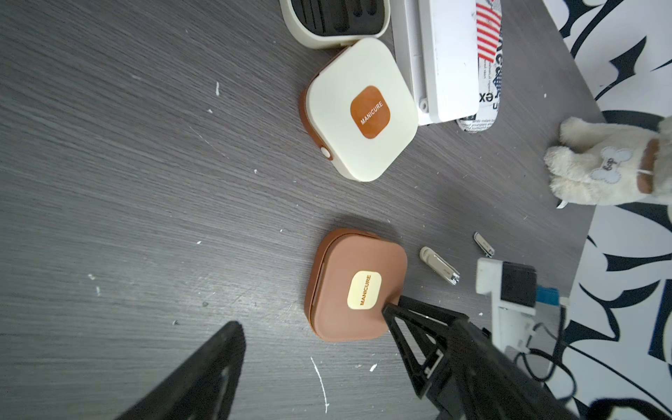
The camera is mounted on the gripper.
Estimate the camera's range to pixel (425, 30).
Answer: About 226 mm.
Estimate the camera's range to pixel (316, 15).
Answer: About 207 mm.
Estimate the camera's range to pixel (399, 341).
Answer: About 246 mm.
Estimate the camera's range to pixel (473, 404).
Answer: About 80 mm.
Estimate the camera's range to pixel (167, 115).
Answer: About 176 mm.
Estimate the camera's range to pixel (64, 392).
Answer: About 168 mm.
